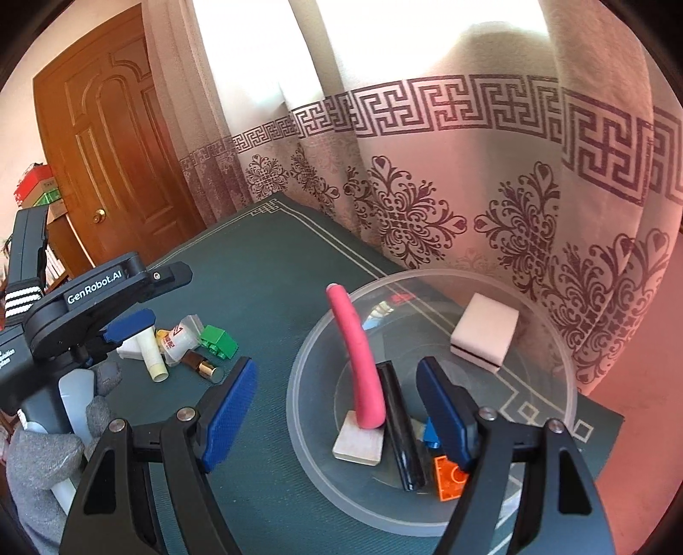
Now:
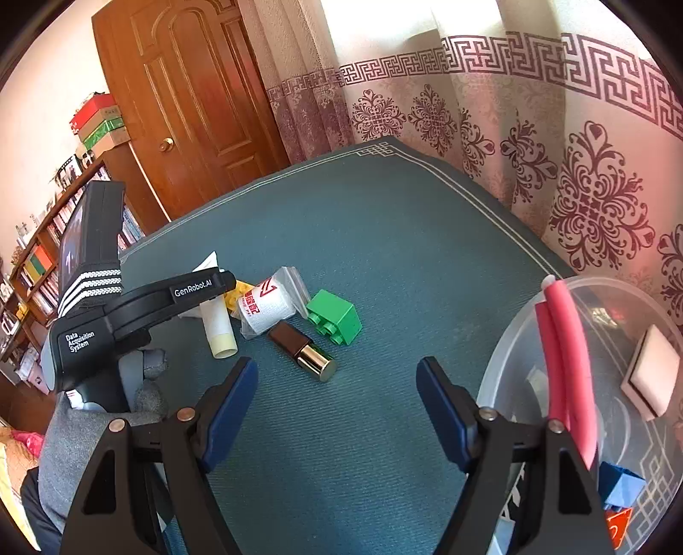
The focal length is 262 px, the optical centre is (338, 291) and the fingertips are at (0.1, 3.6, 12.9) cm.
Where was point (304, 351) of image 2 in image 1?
[201, 366]
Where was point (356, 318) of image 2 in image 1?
[231, 340]
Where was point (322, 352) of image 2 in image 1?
[211, 364]
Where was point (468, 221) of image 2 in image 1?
[319, 256]
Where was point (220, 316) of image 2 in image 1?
[154, 352]
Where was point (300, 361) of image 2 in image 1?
[200, 373]
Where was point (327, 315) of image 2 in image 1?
[211, 340]
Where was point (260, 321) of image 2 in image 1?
[175, 352]
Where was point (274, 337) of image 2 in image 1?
[185, 361]
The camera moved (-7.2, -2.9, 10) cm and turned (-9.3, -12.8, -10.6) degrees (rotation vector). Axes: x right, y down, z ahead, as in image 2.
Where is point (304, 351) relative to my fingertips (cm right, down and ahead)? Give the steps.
In image 1: (201, 366)
Lens distortion: too large to triangulate
Estimated depth ~ 17.6 cm
Right of the camera = (x - centre x) * depth / focal length = (304 - 338) * 17.6 / 262 = -2.3 cm
Down from the camera = (y - centre y) * depth / focal length = (351 - 291) * 17.6 / 262 = 4.0 cm
From the fingertips = (right, down, depth) - fingertips = (-2.3, 4.0, 17.6) - (0.1, 3.6, 12.9) = (-2.4, 0.4, 4.7) cm
Would closing now pinch that exact spot? no
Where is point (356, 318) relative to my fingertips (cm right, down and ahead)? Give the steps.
In image 1: (231, 340)
Lens distortion: too large to triangulate
Estimated depth ~ 18.8 cm
Right of the camera = (x - centre x) * depth / focal length = (356 - 338) * 18.8 / 262 = 1.3 cm
Down from the camera = (y - centre y) * depth / focal length = (318 - 291) * 18.8 / 262 = 1.9 cm
From the fingertips = (right, down, depth) - fingertips = (1.3, 1.9, 18.8) - (0.1, 3.6, 12.9) = (1.2, -1.7, 5.9) cm
Would closing now pinch that exact spot? no
